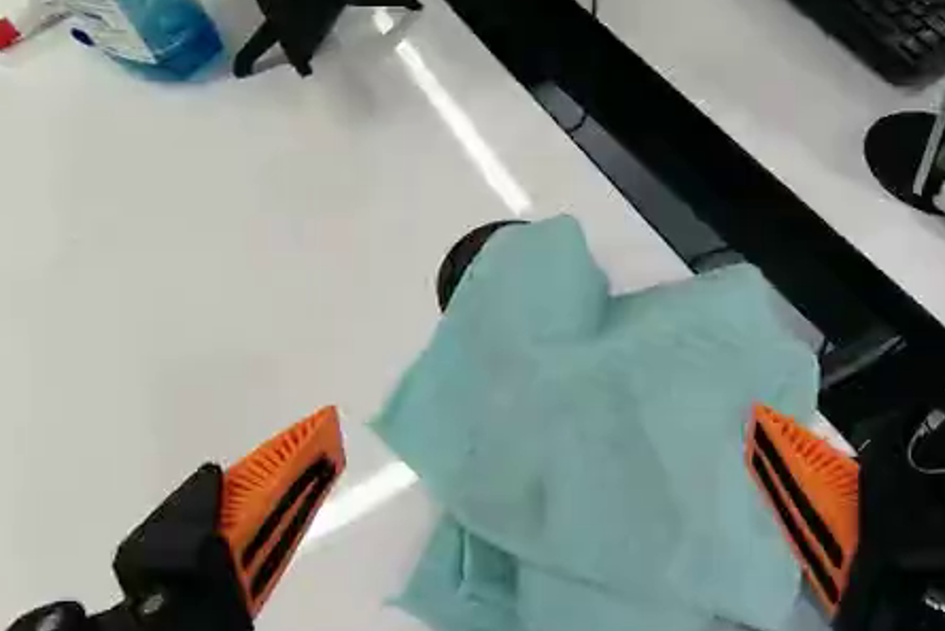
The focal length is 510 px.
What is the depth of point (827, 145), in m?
0.348
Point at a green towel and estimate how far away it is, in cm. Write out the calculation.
Position in the image: (572, 419)
Edges: (419, 358), (795, 587)
Span in the image = sqrt((795 - 419)**2 + (587 - 358)**2) = 440 px
Real span ~ 20.3 cm
Distance from the camera = focal length * real span / span in the image = 510 * 20.3 / 440 = 23.5 cm
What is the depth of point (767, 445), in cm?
16.2
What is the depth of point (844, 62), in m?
0.382
